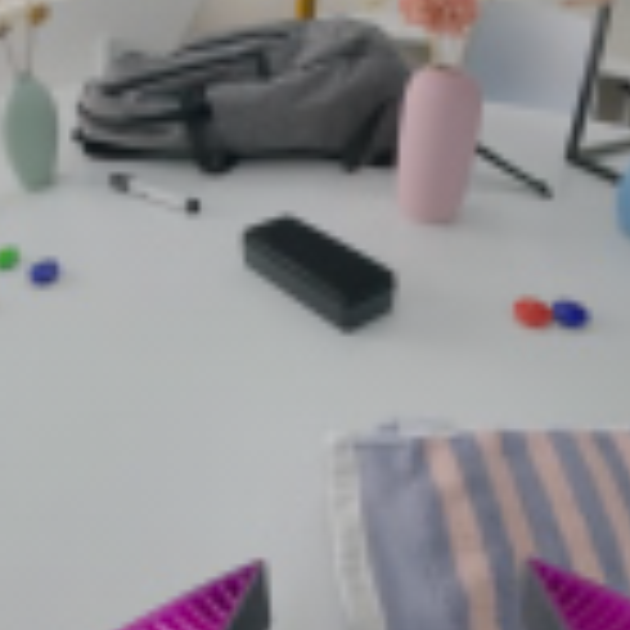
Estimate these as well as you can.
* **pixel (376, 369) vs pixel (138, 472) farther:** pixel (376, 369)
* **pixel (517, 234) vs pixel (485, 466) farther:** pixel (517, 234)
* **pixel (279, 298) vs pixel (86, 401) farther:** pixel (279, 298)
* **Distance (pixel (485, 466), pixel (279, 298)) (mm):** 211
* **pixel (311, 350) camera range (mm):** 383
